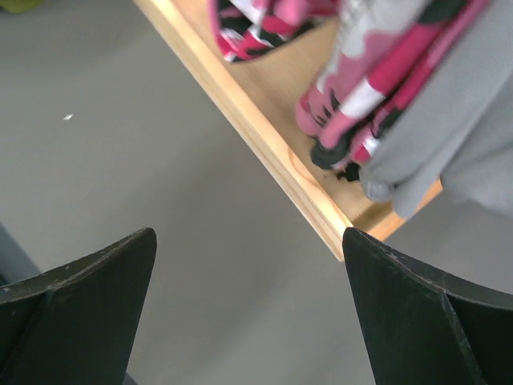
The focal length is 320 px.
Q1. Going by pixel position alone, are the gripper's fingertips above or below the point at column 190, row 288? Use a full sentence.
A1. The gripper's fingertips appear above the point at column 190, row 288 in the picture.

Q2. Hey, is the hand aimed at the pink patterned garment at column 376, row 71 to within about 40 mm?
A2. nope

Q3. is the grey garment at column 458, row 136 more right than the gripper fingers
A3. yep

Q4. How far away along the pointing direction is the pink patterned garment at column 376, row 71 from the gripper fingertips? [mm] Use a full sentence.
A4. Measured along the approach axis, the fingertips are short of the pink patterned garment at column 376, row 71 by 65 mm.

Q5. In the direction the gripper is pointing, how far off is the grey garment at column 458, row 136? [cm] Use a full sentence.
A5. The fingertips would draw even with the grey garment at column 458, row 136 after a forward move of 4.0 cm.

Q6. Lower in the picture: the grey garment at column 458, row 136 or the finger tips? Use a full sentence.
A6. The finger tips are lower in the picture.

